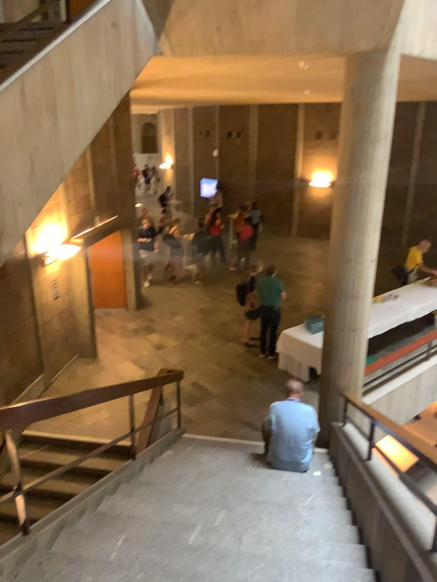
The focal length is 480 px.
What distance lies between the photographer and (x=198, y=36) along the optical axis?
15.9 ft

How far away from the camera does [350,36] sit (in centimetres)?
443

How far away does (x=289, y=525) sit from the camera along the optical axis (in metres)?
3.29

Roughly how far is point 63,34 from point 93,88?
0.48 m

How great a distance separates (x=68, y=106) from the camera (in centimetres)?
318

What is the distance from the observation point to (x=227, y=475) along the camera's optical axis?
14.3 feet

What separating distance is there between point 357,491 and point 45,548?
218 centimetres

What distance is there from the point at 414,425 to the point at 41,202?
99.3 inches

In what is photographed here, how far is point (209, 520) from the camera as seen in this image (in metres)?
3.28

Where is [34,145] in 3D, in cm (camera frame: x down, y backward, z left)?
(-81, -281, 107)

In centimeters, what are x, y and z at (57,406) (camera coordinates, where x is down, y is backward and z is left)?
(69, -273, 91)

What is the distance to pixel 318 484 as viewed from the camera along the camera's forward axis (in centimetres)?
422

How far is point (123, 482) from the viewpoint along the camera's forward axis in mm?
3896

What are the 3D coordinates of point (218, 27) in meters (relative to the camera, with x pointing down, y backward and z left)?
(-2.49, -4.67, -0.01)

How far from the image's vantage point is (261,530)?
3.18m

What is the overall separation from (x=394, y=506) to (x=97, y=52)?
3618 millimetres

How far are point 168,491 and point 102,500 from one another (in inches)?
22.7
